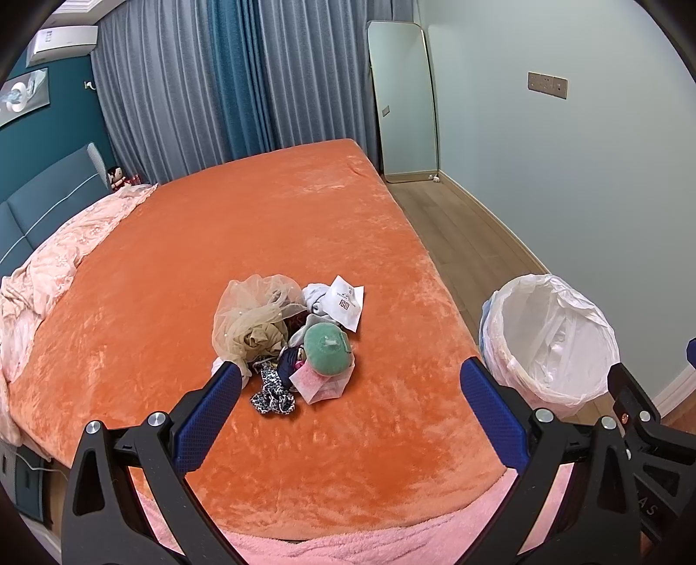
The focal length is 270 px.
From the camera, how far is the orange plush bedspread @ (270, 226) (mm)? Leave out the unit.
717
depth check: point (414, 91) vs point (412, 341), which is farther
point (414, 91)
distance from camera to point (483, 255) (mm)? Leave out the unit.
1290
From the camera's point of view, is point (234, 69) or point (334, 428) farther away?
point (234, 69)
Camera-to-point (285, 466) range (mm)? Leave out the unit.
264
From where this photo was taken, how far away is point (510, 404) (mm)? Leave out the unit.
73
